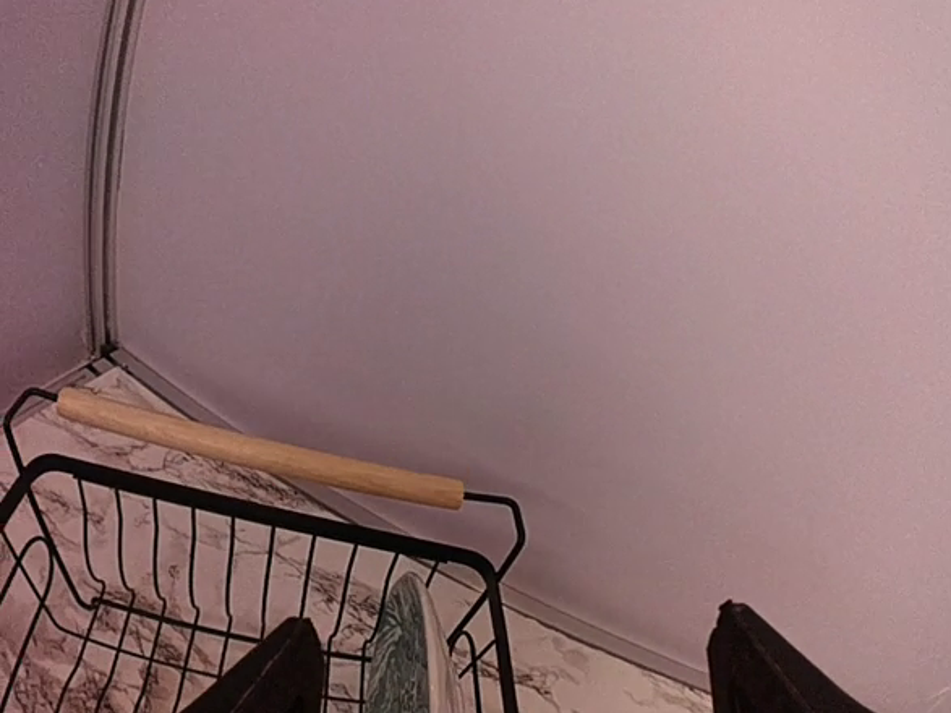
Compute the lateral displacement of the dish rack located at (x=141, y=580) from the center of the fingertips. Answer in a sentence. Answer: Measured left/right from the fingertips, the dish rack sits 11.9 inches to the left.
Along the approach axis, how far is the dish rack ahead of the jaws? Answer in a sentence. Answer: In the pointing direction, the distance still to close between the jaws and the dish rack is 7.5 inches.
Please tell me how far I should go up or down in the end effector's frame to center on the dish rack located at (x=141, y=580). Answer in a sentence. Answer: The up/down move of the end effector in its own frame that lines it up with the dish rack located at (x=141, y=580) is 9.3 inches down.
